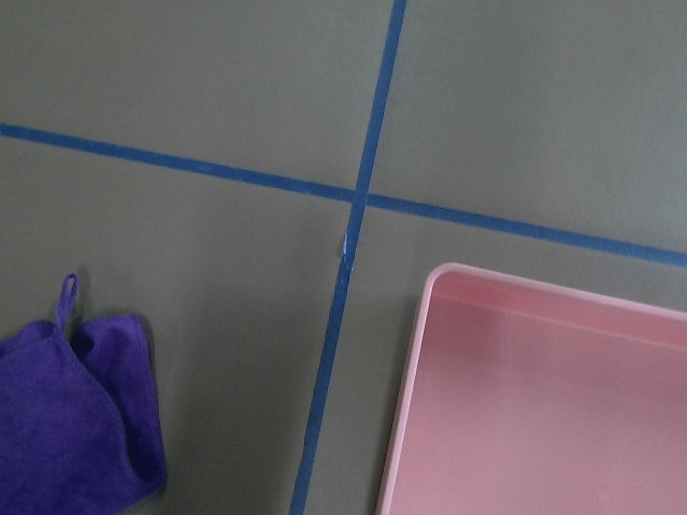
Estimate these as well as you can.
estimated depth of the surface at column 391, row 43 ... 391 millimetres
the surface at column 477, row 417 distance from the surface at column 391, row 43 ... 291 millimetres
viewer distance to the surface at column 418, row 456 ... 352 millimetres
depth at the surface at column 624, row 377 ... 353 millimetres
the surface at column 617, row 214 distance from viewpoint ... 371 millimetres
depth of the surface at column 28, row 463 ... 347 millimetres
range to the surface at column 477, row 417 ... 354 millimetres
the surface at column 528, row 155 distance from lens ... 378 millimetres
